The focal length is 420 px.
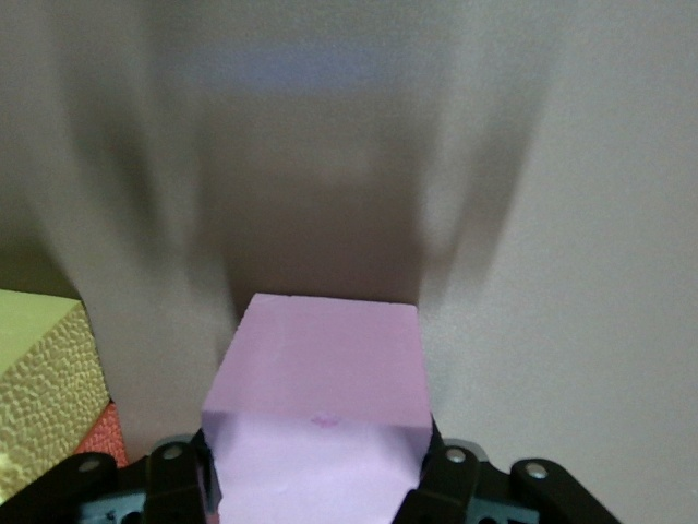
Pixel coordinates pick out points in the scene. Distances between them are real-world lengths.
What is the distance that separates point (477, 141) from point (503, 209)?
0.025 meters

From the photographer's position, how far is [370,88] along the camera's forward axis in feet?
0.410

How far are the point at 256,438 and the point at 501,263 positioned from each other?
3.92 inches

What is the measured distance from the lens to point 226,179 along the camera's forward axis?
0.141 metres

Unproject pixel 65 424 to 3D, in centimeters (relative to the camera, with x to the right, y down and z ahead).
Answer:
(-11.3, 6.2, 16.5)

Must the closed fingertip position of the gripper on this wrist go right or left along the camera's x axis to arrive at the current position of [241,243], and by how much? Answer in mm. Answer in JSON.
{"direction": "left", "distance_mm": 30}

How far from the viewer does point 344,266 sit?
0.508 feet

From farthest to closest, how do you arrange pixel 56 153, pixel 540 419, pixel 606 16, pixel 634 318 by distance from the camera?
pixel 540 419
pixel 634 318
pixel 56 153
pixel 606 16

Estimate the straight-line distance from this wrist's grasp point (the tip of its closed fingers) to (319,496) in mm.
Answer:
45

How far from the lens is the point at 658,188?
0.444 ft

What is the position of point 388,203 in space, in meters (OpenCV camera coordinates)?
(0.012, -0.021, 0.142)

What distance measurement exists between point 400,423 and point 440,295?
63 mm

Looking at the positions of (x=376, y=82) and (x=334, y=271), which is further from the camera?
(x=334, y=271)

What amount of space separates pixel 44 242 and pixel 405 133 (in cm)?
13.7

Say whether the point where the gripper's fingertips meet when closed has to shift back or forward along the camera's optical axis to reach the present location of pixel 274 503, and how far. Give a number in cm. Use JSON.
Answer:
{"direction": "back", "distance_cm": 4.2}

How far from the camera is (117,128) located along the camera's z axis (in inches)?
5.27

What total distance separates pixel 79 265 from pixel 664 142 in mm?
206

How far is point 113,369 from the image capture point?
0.607ft

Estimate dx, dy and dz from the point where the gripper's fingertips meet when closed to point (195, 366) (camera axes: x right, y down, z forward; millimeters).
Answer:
(-57, -19, 18)

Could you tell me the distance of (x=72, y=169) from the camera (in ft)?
0.463

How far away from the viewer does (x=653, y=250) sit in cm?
14.6

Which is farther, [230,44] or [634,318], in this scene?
[634,318]

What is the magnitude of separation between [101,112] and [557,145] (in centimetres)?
14.3

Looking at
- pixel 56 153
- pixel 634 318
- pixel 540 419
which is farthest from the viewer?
pixel 540 419

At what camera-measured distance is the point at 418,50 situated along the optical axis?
120 millimetres

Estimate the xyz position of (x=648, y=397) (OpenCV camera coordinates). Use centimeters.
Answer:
(12.7, 5.6, 17.9)
